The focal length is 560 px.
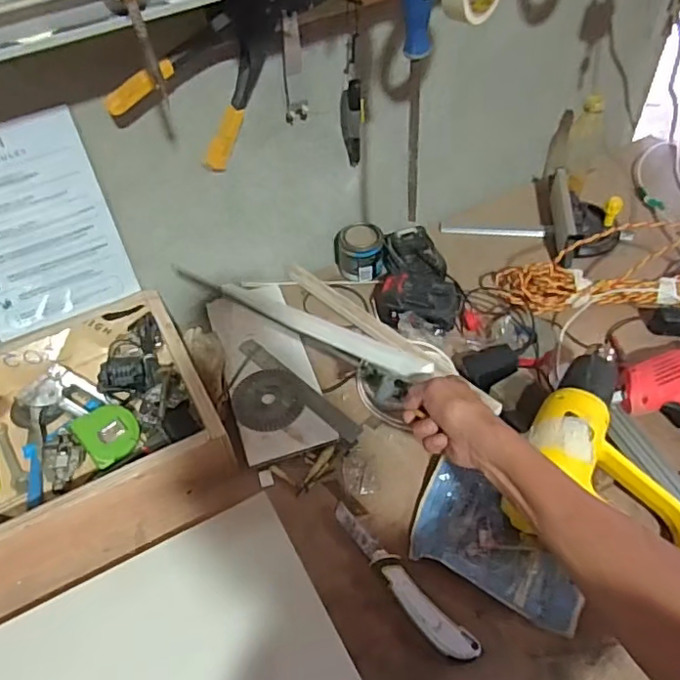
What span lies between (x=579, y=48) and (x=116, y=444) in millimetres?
968

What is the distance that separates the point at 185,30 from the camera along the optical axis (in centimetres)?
61.4

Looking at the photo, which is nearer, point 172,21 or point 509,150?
point 172,21

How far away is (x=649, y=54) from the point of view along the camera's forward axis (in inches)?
42.82

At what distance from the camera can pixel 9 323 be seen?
758 millimetres

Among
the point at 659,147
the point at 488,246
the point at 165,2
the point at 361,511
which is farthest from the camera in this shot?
the point at 659,147

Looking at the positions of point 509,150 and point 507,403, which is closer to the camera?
point 507,403

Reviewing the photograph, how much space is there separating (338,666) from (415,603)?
0.106m

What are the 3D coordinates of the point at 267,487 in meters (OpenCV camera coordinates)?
(-0.096, 0.189, 0.715)

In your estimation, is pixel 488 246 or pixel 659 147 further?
pixel 659 147

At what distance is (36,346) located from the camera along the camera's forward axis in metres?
0.794

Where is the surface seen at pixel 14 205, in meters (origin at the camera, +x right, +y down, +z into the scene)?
(-0.403, -0.166, 0.668)

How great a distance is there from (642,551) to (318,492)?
1.249 feet

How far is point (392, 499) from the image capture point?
2.310 feet

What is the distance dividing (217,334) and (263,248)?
15.7 centimetres

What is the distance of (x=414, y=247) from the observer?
0.934m

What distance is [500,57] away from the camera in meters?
0.904

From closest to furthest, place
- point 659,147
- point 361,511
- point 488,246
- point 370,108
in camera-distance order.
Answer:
point 361,511, point 370,108, point 488,246, point 659,147

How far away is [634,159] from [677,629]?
39.52 inches

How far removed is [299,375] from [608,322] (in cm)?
47.3

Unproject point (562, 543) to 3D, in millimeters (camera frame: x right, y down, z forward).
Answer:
(174, 161, 458)

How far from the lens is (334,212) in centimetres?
93.2

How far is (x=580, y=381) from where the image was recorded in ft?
2.281
